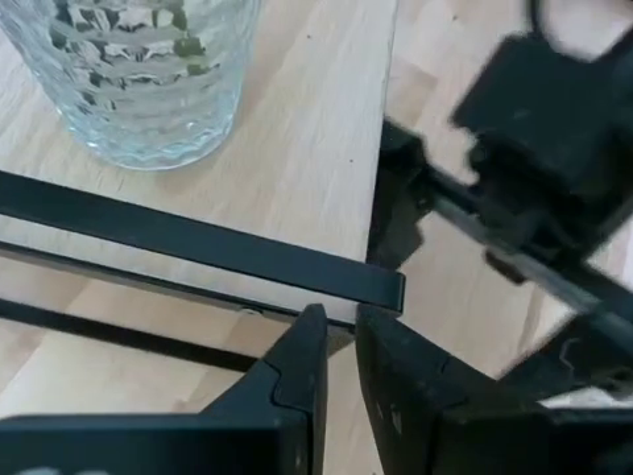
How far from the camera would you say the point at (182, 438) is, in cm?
3.4 cm.

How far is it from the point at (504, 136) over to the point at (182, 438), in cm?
13.7 cm.

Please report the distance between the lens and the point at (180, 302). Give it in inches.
10.7 in.

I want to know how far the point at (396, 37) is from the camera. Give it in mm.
425 mm.

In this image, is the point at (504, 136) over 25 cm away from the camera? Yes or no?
No.

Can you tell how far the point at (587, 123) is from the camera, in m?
0.128 m.

